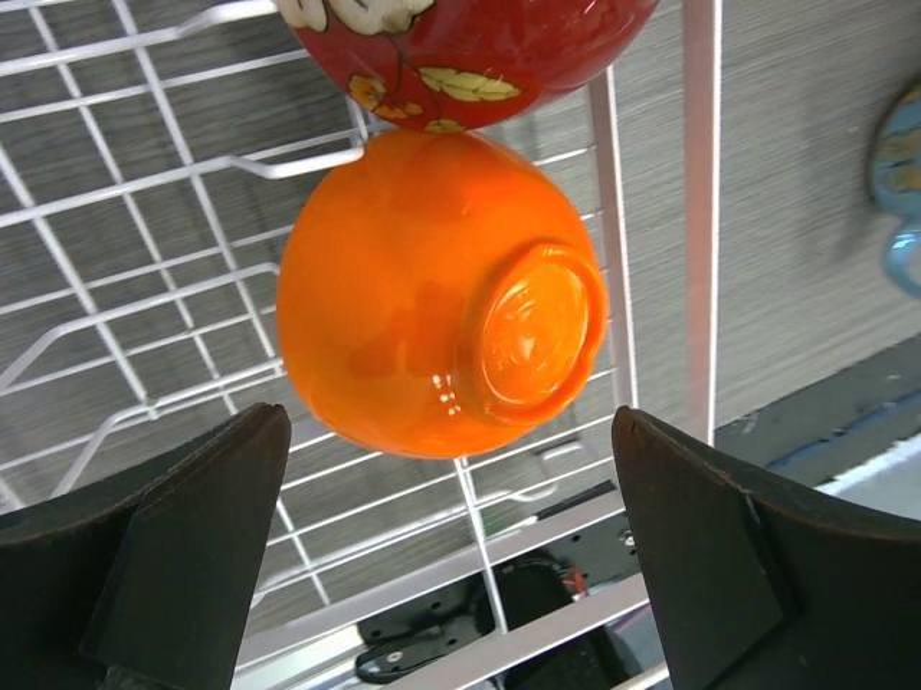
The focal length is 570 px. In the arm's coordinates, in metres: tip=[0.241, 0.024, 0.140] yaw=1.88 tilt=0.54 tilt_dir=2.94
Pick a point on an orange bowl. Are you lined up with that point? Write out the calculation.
Orange bowl: pixel (442, 302)
Going straight down, the gripper lands at: (439, 399)
Offset right in the picture ~ 0.002 m
Offset up in the picture ~ 0.028 m
Picture right, in the arm's axes = (cos(yaw), sin(yaw)) = (cos(1.88), sin(1.88)) = (-0.304, 0.953)
Picture up, in the arm's axes = (-sin(yaw), cos(yaw)) = (-0.953, -0.304)
Move = offset right * picture right + offset up * picture up = 0.002 * (-0.304, 0.953) + 0.028 * (-0.953, -0.304) = (-0.027, -0.007) m
Goal = tip + move = (0.241, 0.024) + (-0.027, -0.007) = (0.214, 0.017) m
Length of the move = sqrt((-0.027)**2 + (-0.007)**2) = 0.028 m
Lined up (within 0.02 m)? 0.028 >= 0.02, so no
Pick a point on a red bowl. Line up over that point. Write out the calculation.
Red bowl: pixel (433, 65)
Going straight down, the gripper lands at: (439, 399)
Offset right in the picture ~ 0.000 m
Offset up in the picture ~ 0.084 m
Picture right, in the arm's axes = (cos(yaw), sin(yaw)) = (cos(1.88), sin(1.88)) = (-0.304, 0.953)
Picture up, in the arm's axes = (-sin(yaw), cos(yaw)) = (-0.953, -0.304)
Move = offset right * picture right + offset up * picture up = 0.000 * (-0.304, 0.953) + 0.084 * (-0.953, -0.304) = (-0.080, -0.026) m
Goal = tip + move = (0.241, 0.024) + (-0.080, -0.026) = (0.161, -0.002) m
Length of the move = sqrt((-0.080)**2 + (-0.026)**2) = 0.084 m
Lined up before moving (within 0.02 m)? 0.084 >= 0.02, so no
